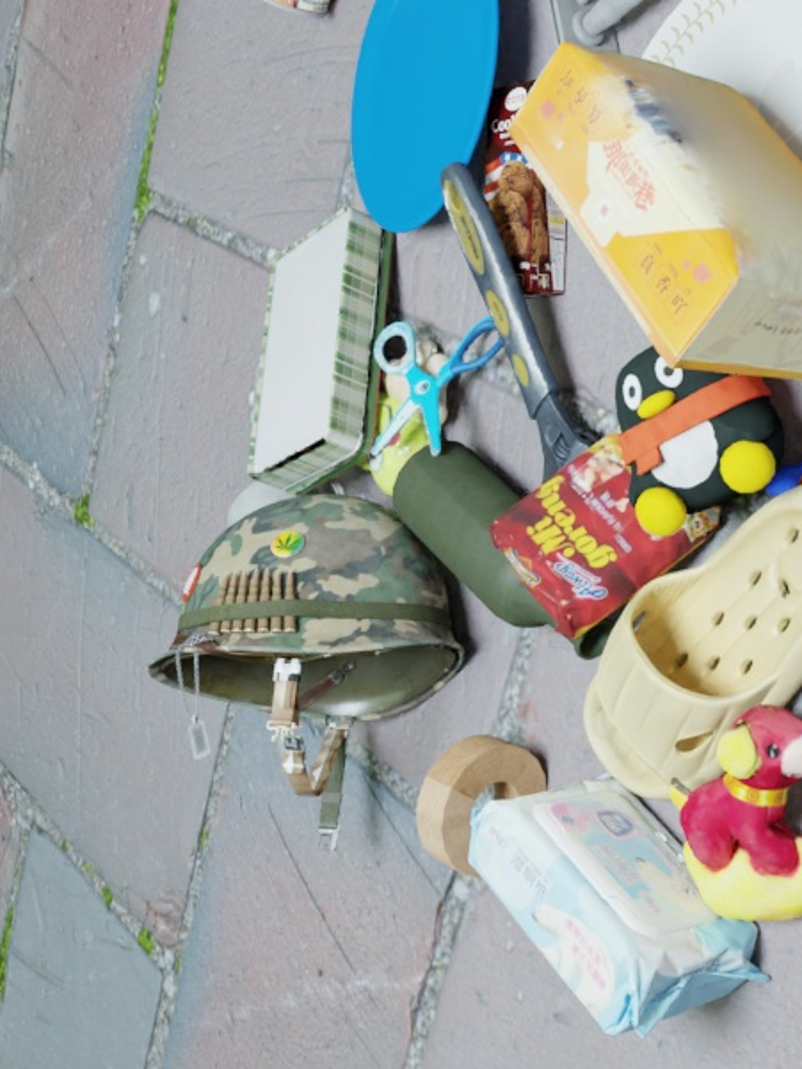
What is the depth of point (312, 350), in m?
1.23
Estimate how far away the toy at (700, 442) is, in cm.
95.6
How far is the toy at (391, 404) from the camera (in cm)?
122.0
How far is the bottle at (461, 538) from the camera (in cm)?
110.9
